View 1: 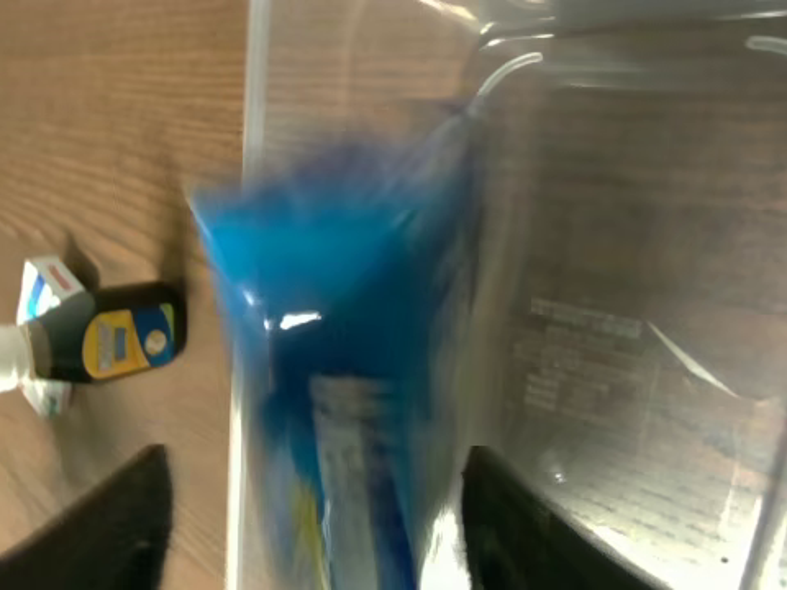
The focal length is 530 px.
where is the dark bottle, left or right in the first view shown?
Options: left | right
left
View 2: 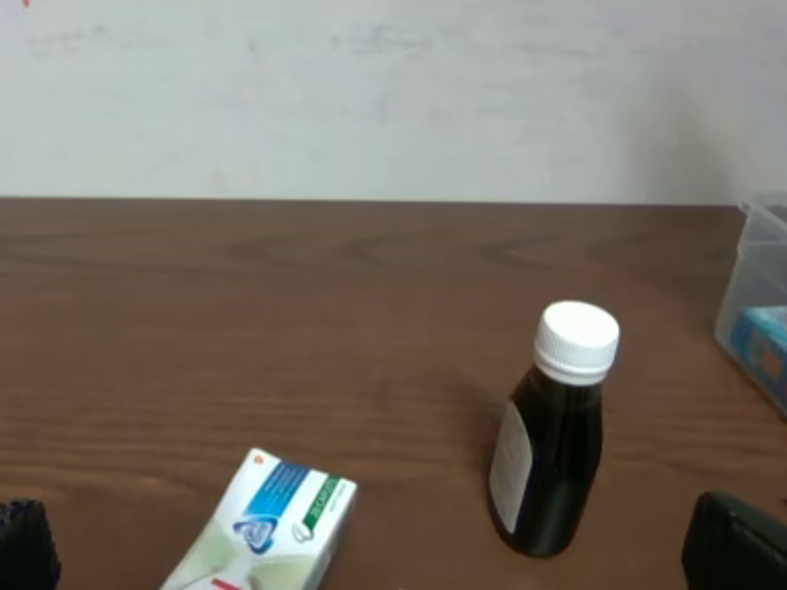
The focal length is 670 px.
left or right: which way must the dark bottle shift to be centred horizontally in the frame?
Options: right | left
left
